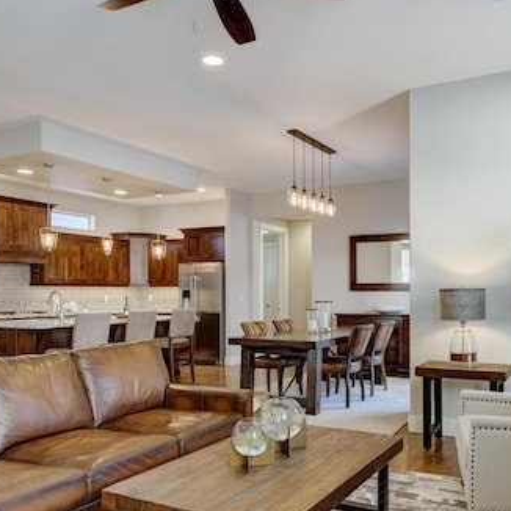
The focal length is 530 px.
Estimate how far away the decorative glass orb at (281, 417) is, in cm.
240.2
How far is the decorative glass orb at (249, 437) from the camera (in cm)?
223.6
